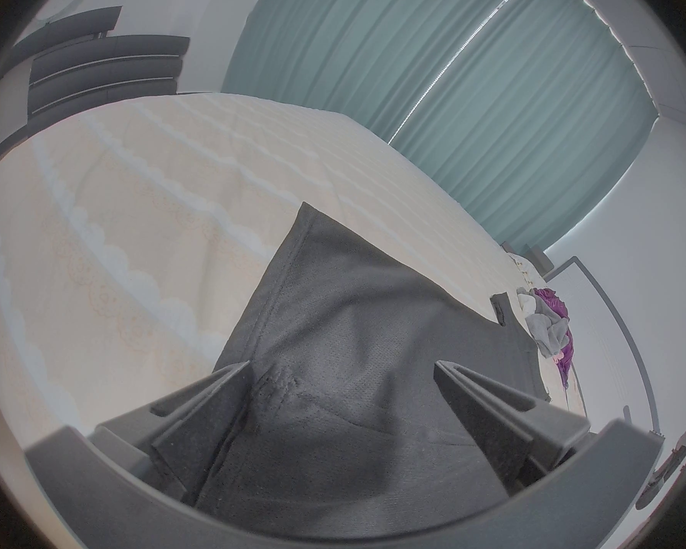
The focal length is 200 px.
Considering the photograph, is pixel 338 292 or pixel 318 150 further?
pixel 318 150

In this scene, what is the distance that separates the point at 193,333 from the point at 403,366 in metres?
0.140

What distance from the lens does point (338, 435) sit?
0.278 ft

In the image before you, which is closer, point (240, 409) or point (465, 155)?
point (240, 409)

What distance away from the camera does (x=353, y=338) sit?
0.133 meters

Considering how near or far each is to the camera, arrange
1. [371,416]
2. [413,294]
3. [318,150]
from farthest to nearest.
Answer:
[318,150], [413,294], [371,416]

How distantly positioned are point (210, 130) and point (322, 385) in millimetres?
320

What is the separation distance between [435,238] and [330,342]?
33.0 cm

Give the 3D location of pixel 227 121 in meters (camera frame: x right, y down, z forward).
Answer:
(-0.182, -0.239, 0.236)

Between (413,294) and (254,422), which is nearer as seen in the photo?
(254,422)

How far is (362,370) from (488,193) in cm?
170.5

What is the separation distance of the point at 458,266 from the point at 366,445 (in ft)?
1.197

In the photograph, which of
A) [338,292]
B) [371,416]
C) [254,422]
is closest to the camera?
[254,422]

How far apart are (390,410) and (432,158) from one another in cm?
152.7

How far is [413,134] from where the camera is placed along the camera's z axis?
3.787 ft

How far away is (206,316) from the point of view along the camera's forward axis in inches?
3.76

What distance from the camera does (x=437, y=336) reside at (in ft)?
0.611

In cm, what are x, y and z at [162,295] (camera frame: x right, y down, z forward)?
(-9.9, 1.2, 8.6)

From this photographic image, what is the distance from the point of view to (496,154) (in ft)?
3.420

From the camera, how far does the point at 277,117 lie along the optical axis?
1.155 feet

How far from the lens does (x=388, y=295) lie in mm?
176

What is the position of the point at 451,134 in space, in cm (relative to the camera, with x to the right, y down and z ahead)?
(72.7, -93.7, 105.7)

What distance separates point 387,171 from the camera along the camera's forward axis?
0.493 metres
